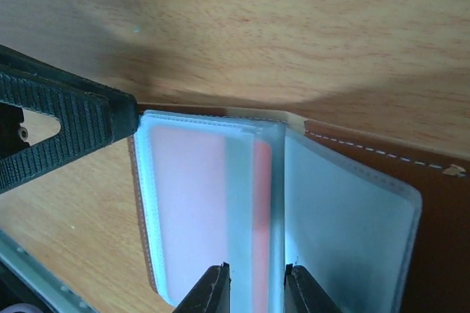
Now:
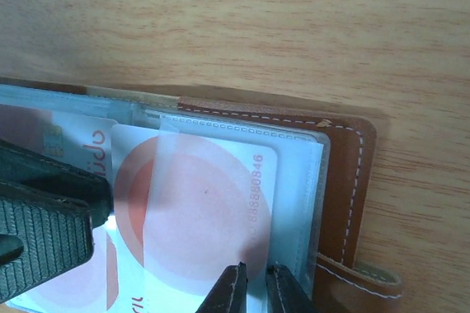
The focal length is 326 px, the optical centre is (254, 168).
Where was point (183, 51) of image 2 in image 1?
[382, 78]
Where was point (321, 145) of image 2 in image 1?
moved
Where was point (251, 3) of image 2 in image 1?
out of view
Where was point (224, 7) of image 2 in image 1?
[448, 32]
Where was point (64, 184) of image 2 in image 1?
moved
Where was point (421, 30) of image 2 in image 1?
out of view
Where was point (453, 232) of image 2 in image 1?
out of view
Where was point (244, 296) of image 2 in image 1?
on the gripper
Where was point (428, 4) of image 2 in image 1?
out of view
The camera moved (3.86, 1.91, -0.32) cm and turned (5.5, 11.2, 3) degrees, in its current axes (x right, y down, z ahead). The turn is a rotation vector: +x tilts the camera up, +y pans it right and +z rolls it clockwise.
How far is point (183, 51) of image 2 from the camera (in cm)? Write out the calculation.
In image 1: (382, 78)
Lens distortion: small
With the camera's turn undone = (382, 78) rotated by (-5.5, -11.2, -3) degrees = (307, 110)
Parallax in x = 307 − 183 = 124 px
Pixels from centre = 307 − 254 = 53 px
Depth = (focal length × move right − pixels from centre × move ahead) / parallax = (326 × 3.86 − 53 × (-0.32)) / 124 = (1258.36 − (-16.96)) / 124 = 1275.32 / 124 = 10.3 cm
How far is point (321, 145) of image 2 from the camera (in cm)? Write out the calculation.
In image 1: it moved, so can't triangulate
Depth by eye ≈ 8.3 cm
